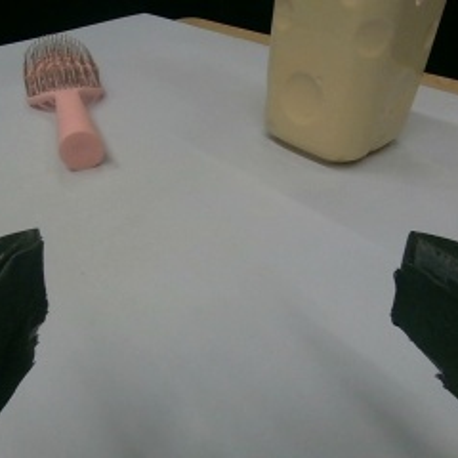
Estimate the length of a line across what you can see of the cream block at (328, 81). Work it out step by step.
Physical span ≈ 9.5 cm
Edges: (270, 81), (418, 81)
Apparent span = 418 − 270 = 148 px
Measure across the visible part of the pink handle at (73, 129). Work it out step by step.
Physical span ≈ 2.3 cm
Edges: (60, 131), (94, 128)
Apparent span = √((94 − 60)² + (131 − 128)²) = 34 px
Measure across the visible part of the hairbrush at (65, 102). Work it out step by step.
Physical span ≈ 5.9 cm
Edges: (29, 102), (94, 102)
Apparent span = 94 − 29 = 65 px
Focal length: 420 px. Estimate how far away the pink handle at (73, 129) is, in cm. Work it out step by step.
Distance from the camera = focal length × physical span ÷ apparent span = 420 × 2.3 ÷ 34 = 28.4 cm
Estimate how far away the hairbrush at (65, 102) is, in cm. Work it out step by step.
Distance from the camera = focal length × physical span ÷ apparent span = 420 × 5.9 ÷ 65 = 38.1 cm
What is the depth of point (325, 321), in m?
0.184
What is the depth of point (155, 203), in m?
0.259
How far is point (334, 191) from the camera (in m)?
0.261
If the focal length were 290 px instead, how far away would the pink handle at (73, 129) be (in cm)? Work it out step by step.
Distance from the camera = focal length × physical span ÷ apparent span = 290 × 2.3 ÷ 34 = 19.6 cm
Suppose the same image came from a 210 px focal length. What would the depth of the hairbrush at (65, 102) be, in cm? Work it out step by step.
Distance from the camera = focal length × physical span ÷ apparent span = 210 × 5.9 ÷ 65 = 19.1 cm
